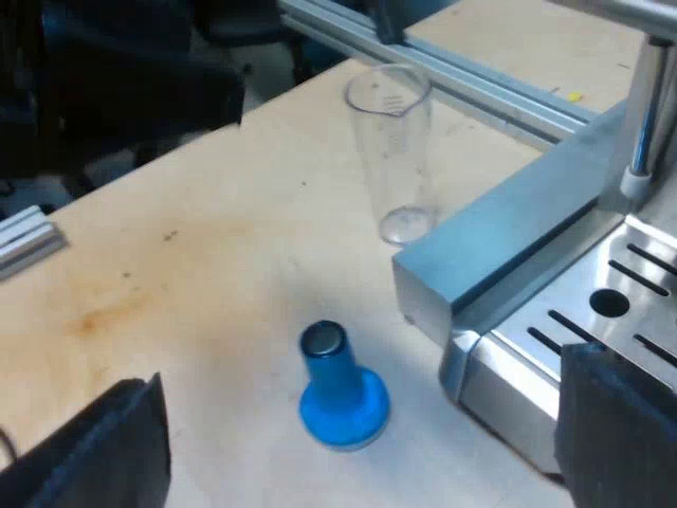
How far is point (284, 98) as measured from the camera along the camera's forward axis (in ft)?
2.005

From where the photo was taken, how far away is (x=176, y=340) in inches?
16.74

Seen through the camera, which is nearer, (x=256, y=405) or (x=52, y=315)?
(x=256, y=405)

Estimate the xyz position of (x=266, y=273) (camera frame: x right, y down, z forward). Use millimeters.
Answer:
(-58, 6, 455)

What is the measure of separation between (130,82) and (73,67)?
1.9 centimetres

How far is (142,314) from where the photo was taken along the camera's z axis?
0.446m

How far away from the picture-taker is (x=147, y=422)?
95 millimetres

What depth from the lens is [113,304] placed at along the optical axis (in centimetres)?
45.7

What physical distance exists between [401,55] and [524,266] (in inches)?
11.56

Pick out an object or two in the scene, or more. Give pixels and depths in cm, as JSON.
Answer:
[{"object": "table", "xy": [190, 265], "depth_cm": 47.3}, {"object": "blue tamper", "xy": [339, 386], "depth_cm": 33.0}, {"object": "machine", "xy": [614, 307], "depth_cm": 32.6}]

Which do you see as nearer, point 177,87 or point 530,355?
point 177,87

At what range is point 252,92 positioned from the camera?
2.031 meters

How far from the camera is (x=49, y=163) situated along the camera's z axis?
0.666 ft

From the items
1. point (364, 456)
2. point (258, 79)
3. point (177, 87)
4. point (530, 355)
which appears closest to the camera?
point (177, 87)

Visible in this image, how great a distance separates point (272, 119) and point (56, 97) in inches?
15.79

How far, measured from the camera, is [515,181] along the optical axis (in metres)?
0.406

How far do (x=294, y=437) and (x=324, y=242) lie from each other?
0.508 ft

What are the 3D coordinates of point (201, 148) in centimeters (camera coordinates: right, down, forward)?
(-13.0, -10.3, 57.3)
